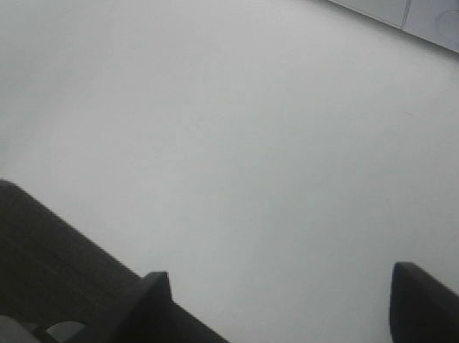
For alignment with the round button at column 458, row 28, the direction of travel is right.
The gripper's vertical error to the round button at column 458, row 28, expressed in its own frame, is 65 mm up.
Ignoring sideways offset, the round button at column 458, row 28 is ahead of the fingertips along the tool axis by 280 mm.
